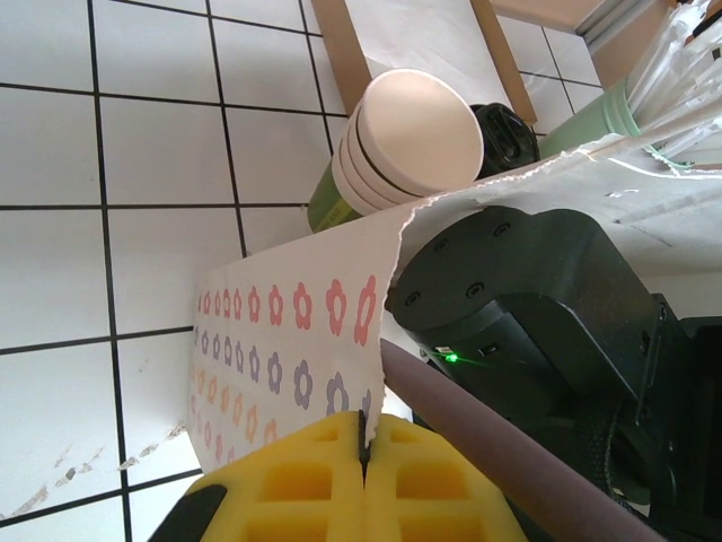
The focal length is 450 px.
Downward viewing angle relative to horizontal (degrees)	59 deg
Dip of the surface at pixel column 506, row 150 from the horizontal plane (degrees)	2 deg
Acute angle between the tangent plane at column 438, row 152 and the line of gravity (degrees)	84 deg
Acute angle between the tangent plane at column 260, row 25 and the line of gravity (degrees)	90 deg
